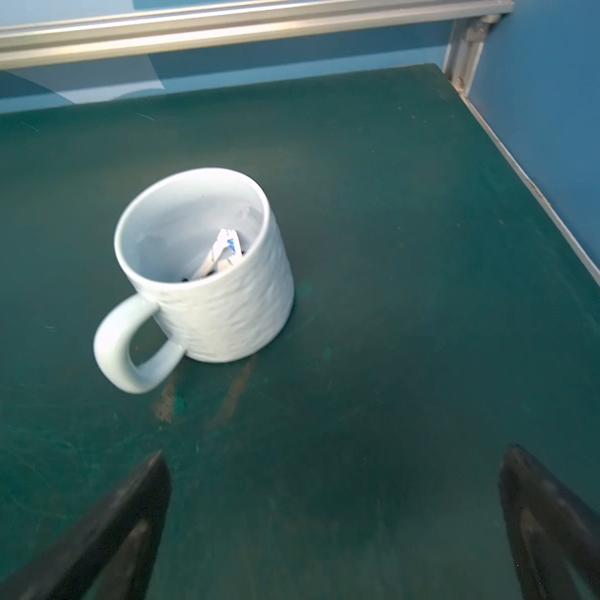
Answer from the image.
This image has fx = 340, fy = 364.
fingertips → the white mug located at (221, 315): 12cm
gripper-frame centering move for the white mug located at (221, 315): 6cm to the left / 2cm down
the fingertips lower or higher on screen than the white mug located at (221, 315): lower
